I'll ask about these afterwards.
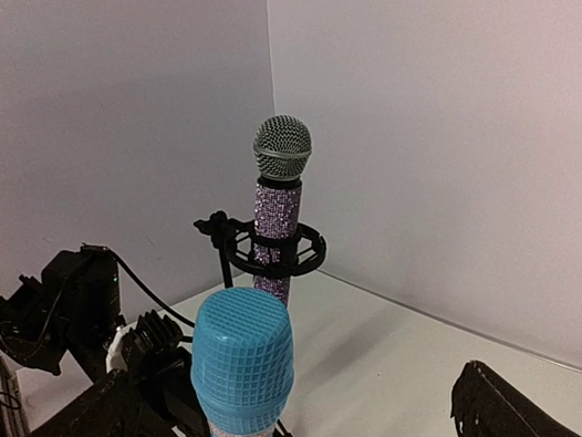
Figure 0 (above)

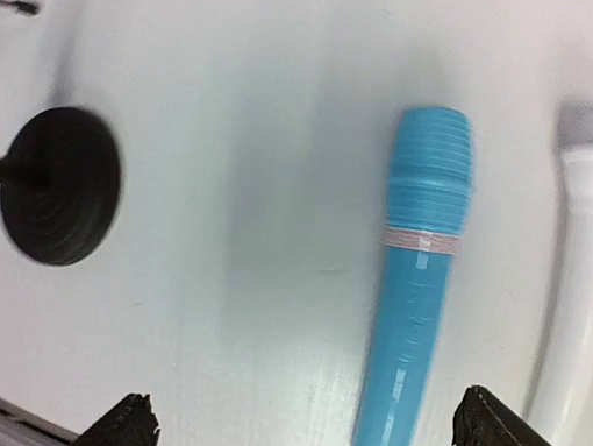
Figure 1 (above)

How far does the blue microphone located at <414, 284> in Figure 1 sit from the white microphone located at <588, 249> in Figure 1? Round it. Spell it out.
ten centimetres
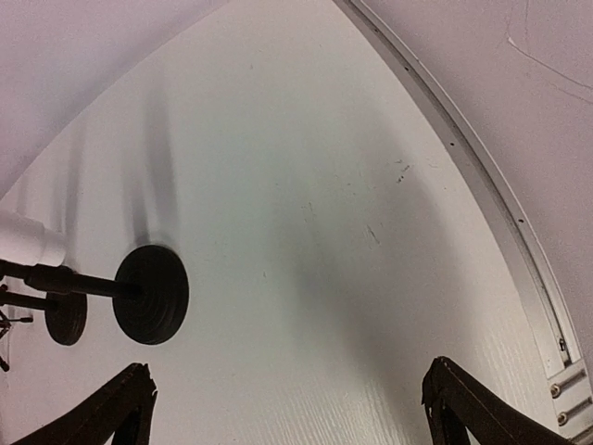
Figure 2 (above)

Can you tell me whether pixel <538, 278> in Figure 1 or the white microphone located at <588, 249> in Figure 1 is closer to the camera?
the white microphone located at <588, 249> in Figure 1
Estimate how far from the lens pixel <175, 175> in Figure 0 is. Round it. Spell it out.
seventy-six centimetres
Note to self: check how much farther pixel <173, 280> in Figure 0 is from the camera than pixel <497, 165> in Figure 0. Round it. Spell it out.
twenty-seven centimetres
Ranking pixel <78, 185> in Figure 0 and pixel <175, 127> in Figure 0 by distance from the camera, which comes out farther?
pixel <175, 127> in Figure 0
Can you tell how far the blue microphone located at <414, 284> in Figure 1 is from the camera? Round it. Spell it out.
eighteen centimetres
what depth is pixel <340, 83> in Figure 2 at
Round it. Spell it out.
thirty-one centimetres
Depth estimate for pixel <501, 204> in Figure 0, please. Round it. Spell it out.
fifty-six centimetres
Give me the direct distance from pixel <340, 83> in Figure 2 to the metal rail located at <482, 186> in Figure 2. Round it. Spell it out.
seventeen centimetres
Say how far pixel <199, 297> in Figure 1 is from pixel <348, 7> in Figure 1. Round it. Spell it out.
twenty centimetres
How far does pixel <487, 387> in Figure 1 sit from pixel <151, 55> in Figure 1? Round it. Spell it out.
thirty centimetres
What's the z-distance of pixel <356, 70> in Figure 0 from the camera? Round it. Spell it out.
sixty-nine centimetres
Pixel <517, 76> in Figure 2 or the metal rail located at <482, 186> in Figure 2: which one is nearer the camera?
pixel <517, 76> in Figure 2
